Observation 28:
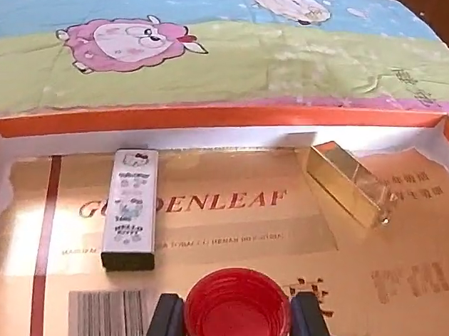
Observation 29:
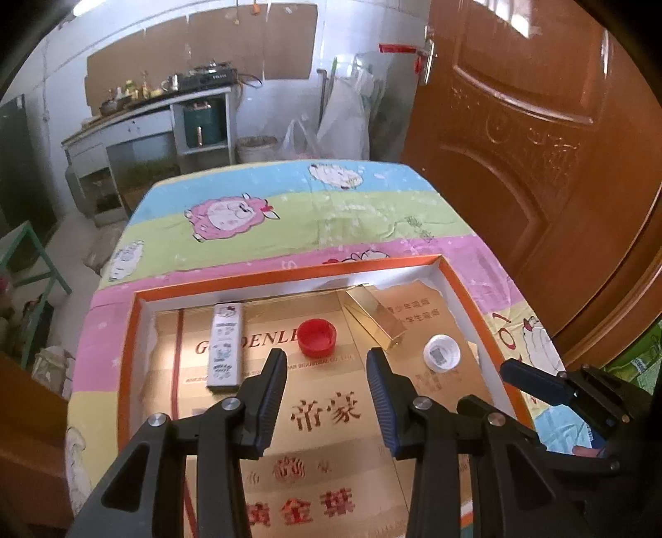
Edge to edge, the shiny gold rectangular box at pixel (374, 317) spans 2.4 cm.
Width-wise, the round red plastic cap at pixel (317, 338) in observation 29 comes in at 3.1 cm.
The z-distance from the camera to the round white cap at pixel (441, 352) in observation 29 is 18.7 cm.
